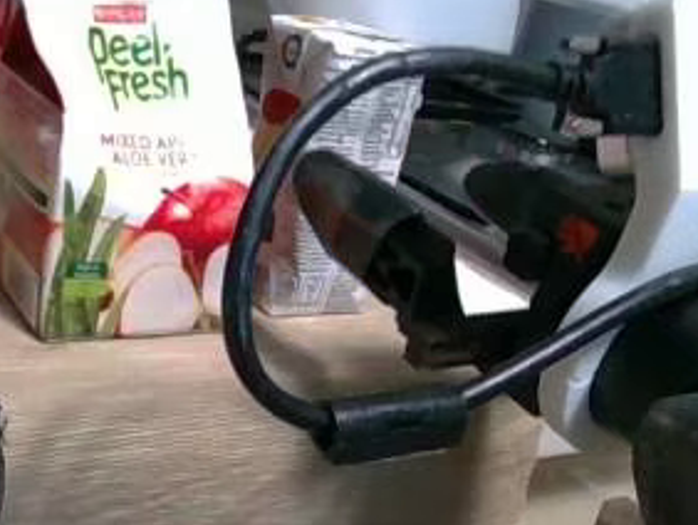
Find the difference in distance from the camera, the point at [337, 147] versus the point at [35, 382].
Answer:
2.6 in
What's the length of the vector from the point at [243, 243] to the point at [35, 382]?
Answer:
3.6 in
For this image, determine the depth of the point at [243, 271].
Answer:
7.9 in
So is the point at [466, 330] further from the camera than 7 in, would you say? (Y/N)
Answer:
Y
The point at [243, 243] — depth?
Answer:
8.0 in
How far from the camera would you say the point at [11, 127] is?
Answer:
11.3 in
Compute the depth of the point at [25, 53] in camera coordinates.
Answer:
10.7 in
